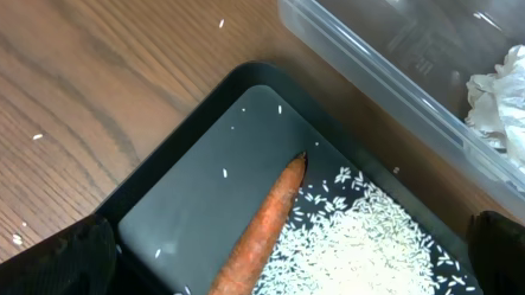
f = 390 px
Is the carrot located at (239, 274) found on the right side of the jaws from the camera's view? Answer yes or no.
No.
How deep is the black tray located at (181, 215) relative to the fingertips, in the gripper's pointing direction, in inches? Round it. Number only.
6
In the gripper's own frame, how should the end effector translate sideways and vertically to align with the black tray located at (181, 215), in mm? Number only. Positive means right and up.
[-79, -133]
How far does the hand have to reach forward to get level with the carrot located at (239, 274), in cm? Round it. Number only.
11
